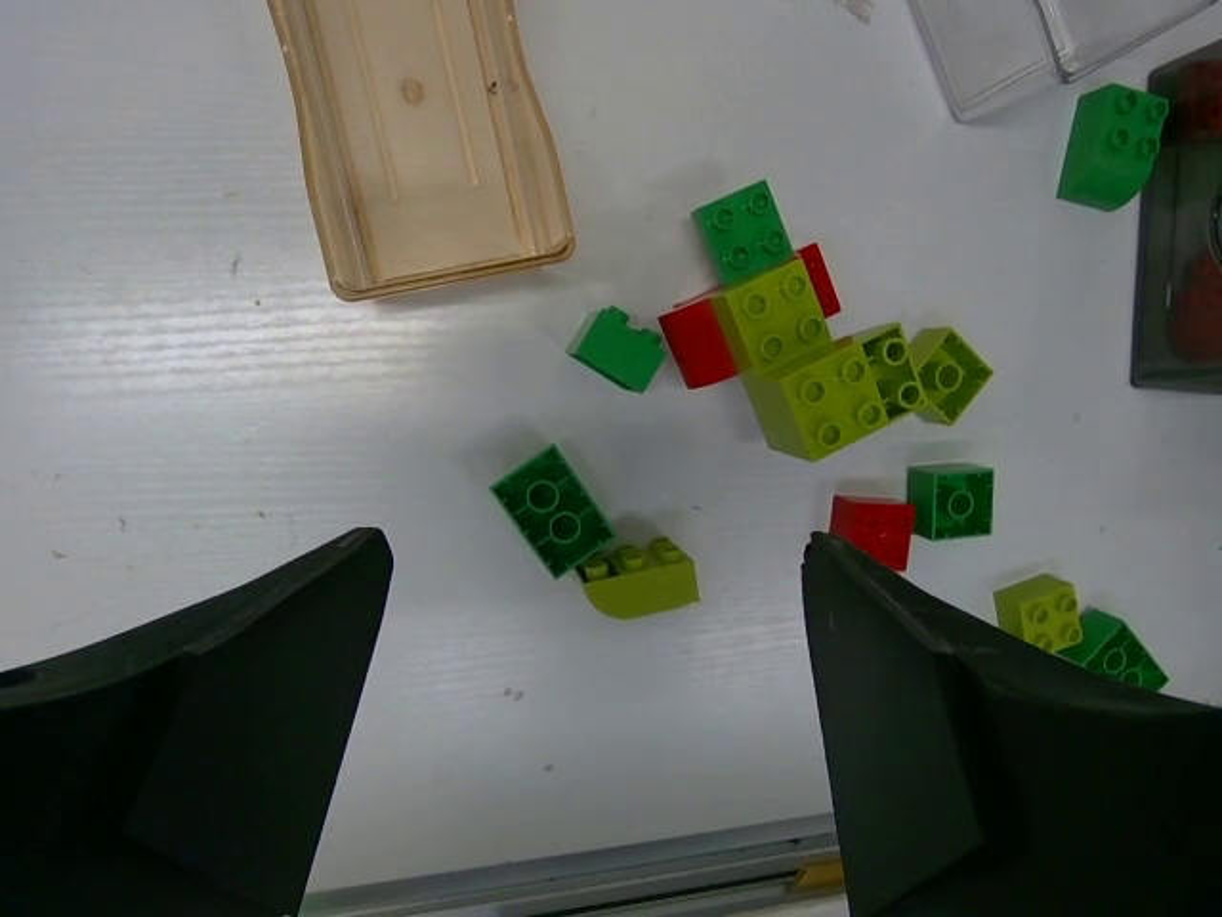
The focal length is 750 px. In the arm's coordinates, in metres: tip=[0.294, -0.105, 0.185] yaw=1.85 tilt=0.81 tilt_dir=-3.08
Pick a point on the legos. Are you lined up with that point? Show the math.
Legos: at (774, 318)
Spot straight below the gripper: (511, 467)
Gap right in the picture ≈ 0.088 m
Gap up in the picture ≈ 0.058 m
Picture right, in the arm's axes = (cos(yaw), sin(yaw)) = (cos(1.85), sin(1.85)) = (-0.276, 0.961)
Picture up, in the arm's axes = (-sin(yaw), cos(yaw)) = (-0.961, -0.276)
Move = gap right × picture right + gap up × picture up = 0.088 × (-0.276, 0.961) + 0.058 × (-0.961, -0.276) = (-0.080, 0.069) m
Goal = tip + move = (0.294, -0.105) + (-0.080, 0.069) = (0.214, -0.036) m
Length of the move = √((-0.080)² + 0.069²) = 0.106 m
Lined up (within 0.02 m)? 0.106 ≥ 0.02, so no
